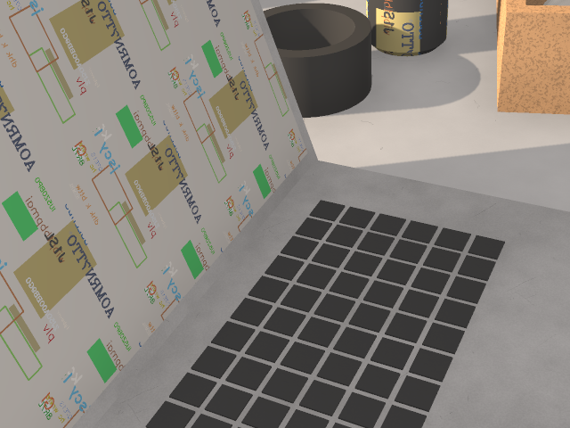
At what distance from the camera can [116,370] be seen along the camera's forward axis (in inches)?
15.12

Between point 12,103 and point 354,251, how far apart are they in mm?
201

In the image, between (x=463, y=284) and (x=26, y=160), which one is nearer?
(x=26, y=160)

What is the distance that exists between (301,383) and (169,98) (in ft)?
0.515

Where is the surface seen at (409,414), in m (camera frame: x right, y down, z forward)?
(0.054, 0.087, 0.365)

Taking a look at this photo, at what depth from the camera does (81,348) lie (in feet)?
1.206

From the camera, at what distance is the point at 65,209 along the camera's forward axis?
14.32 inches

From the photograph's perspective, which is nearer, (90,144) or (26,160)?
(26,160)

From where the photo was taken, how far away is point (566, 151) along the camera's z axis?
21.72 inches

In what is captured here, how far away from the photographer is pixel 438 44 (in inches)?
26.78

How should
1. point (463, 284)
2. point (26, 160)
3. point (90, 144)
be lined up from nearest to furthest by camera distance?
point (26, 160) < point (90, 144) < point (463, 284)

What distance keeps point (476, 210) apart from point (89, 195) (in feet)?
0.743

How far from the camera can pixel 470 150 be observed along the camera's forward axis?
1.838 ft

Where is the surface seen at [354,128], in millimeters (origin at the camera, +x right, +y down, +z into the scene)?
(50, -60, 593)

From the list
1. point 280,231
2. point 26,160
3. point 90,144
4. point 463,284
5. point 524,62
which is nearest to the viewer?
point 26,160

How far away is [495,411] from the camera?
0.364 m

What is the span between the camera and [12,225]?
1.115 ft

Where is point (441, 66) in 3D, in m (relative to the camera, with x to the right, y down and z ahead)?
(0.124, -0.117, 0.664)

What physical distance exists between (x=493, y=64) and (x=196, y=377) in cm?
39.2

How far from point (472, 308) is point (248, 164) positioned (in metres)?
0.150

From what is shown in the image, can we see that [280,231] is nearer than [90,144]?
No

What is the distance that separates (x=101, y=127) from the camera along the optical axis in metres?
0.384

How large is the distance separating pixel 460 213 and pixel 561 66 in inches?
6.27
